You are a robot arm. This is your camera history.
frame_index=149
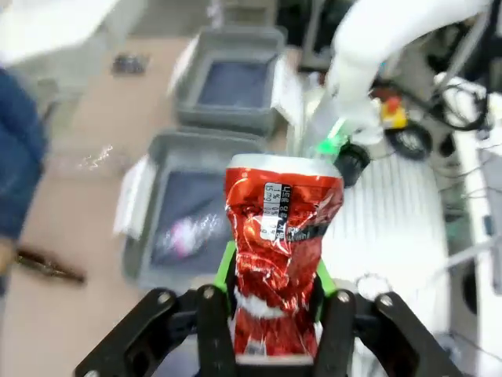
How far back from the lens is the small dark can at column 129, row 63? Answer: Close to 699 mm.
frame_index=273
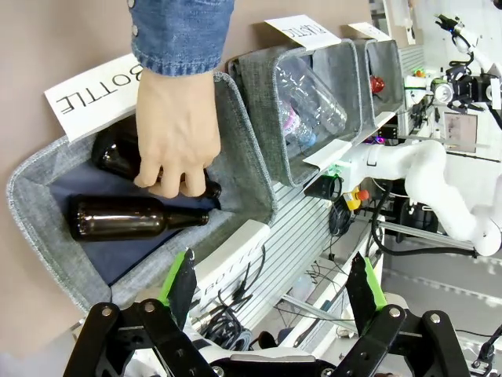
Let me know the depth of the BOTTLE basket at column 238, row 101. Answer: I'd estimate 340 mm.
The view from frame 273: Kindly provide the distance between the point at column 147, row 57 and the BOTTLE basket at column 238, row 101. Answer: Around 161 mm, point to point.
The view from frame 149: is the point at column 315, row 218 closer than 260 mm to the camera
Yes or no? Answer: Yes
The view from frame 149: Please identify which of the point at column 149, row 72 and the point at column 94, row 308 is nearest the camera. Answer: Should be the point at column 94, row 308.
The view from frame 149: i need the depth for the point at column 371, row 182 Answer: That's 756 mm.
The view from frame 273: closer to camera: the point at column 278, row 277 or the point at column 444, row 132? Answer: The point at column 278, row 277, it seems.
